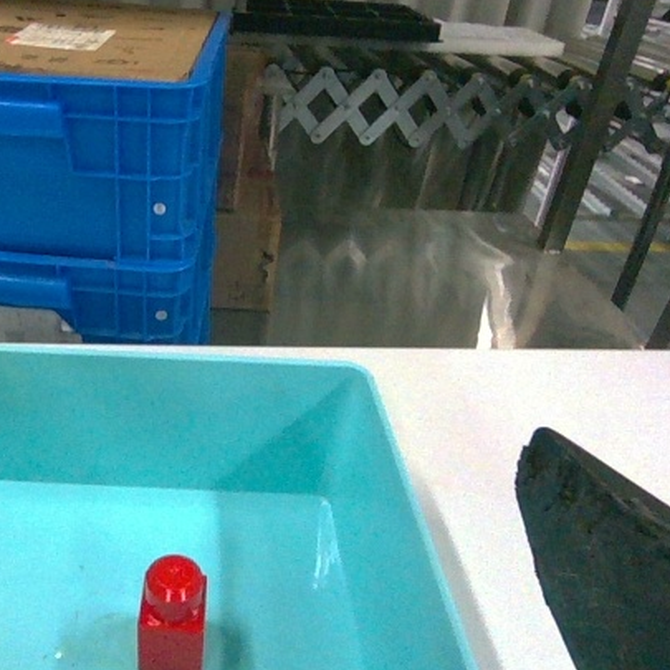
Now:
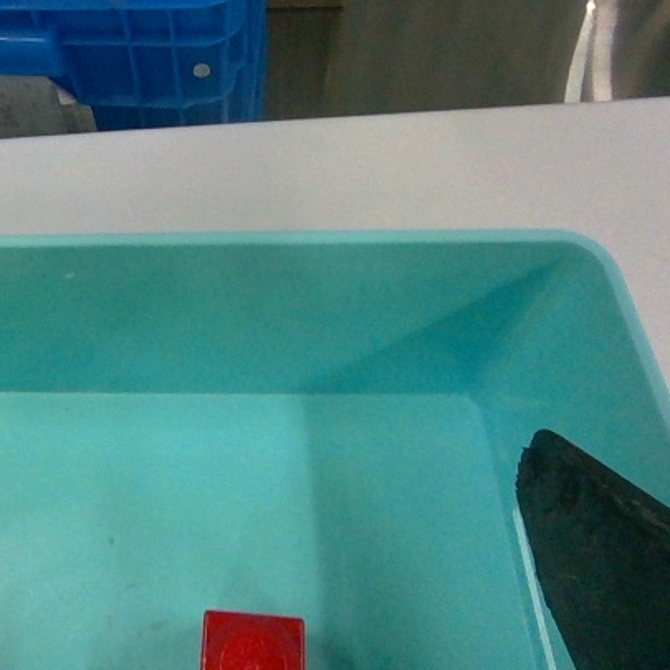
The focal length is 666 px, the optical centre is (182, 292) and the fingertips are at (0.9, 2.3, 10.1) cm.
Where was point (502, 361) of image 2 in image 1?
[332, 460]
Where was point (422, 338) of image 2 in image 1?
[284, 440]
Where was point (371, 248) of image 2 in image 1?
[246, 367]
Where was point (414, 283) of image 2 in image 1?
[273, 394]
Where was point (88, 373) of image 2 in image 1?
[76, 463]
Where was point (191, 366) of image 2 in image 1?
[143, 459]
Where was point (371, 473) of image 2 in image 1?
[256, 534]
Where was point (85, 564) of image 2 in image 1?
[62, 580]
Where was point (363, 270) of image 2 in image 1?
[244, 381]
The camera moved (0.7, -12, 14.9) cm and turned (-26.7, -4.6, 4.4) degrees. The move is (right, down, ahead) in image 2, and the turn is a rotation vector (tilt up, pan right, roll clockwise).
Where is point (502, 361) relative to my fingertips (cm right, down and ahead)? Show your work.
Same point in image 1: (332, 460)
Lens distortion: small
Corrected for the turn = (332, 460) rotated by (26.7, 4.6, -4.4) degrees = (390, 130)
Parallax in y = 130 - 361 = -231 px
Pixels from centre = 130 - 292 = -162 px
Depth = (focal length * move down - pixels from centre * move ahead) / parallax = (666 * (-12) - (-162) * 14.9) / (-231) = (-7992 - (-2413.8)) / (-231) = -5578.2 / (-231) = 24.1 cm
Right of the camera = (x - centre x) * depth / focal length = (502 - 182) * 24.1 / 666 = 11.6 cm
Down from the camera = (y - centre y) * depth / focal length = (361 - 292) * 24.1 / 666 = 2.5 cm
Offset = (right, down, depth) - fingertips = (11.6, 2.5, 24.1) - (0.9, 2.3, 10.1) = (10.7, 0.2, 14.0) cm
Between the fingers? no
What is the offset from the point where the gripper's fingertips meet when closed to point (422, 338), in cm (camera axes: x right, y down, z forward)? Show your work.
Same point in image 1: (284, 440)
Lens distortion: small
Corrected for the turn = (284, 440) rotated by (26.7, 4.6, -4.4) degrees = (341, 113)
Parallax in y = 113 - 338 = -225 px
Pixels from centre = 113 - 292 = -179 px
Depth = (focal length * move down - pixels from centre * move ahead) / parallax = (666 * (-12) - (-179) * 14.9) / (-225) = (-7992 - (-2667.1)) / (-225) = -5324.9 / (-225) = 23.7 cm
Right of the camera = (x - centre x) * depth / focal length = (422 - 182) * 23.7 / 666 = 8.5 cm
Down from the camera = (y - centre y) * depth / focal length = (338 - 292) * 23.7 / 666 = 1.6 cm
Offset = (right, down, depth) - fingertips = (8.5, 1.6, 23.7) - (0.9, 2.3, 10.1) = (7.6, -0.7, 13.6) cm
Between the fingers? no
